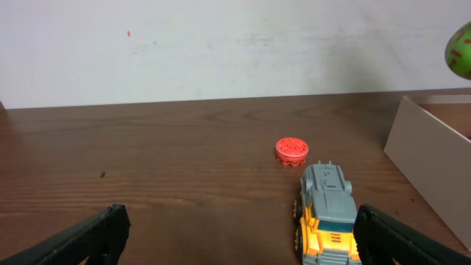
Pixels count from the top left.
In this wrist-cam shot, should you move up or down to point straight at the green ball? Answer: up
Lateral shift needed to align the end effector with the green ball? I need it in centimetres. A rough figure will do. Spell it out. Answer: right twenty-three centimetres
Is the truck on the gripper's right or left side? Answer: right
How far does the TCP still need to travel forward to reach the level of the truck? I need it in centimetres. A rough figure will do. Spell it out. Answer: ten centimetres
